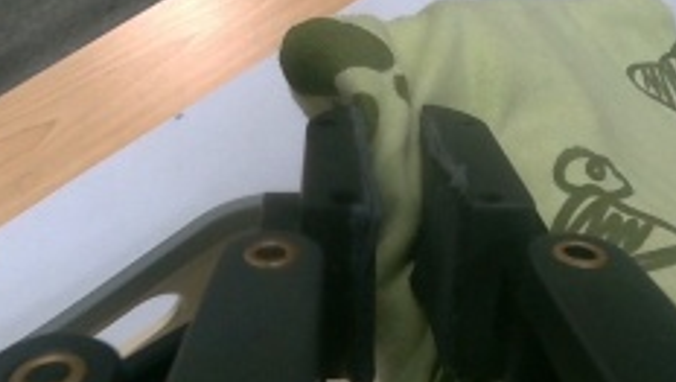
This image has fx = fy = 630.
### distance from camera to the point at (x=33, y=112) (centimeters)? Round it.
approx. 36 centimeters

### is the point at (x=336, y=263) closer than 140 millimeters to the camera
yes

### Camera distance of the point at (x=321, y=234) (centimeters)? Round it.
approx. 9 centimeters

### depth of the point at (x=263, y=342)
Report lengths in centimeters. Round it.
approx. 6 centimeters

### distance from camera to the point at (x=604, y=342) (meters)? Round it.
approx. 0.06 meters

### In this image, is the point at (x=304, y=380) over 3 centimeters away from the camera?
yes

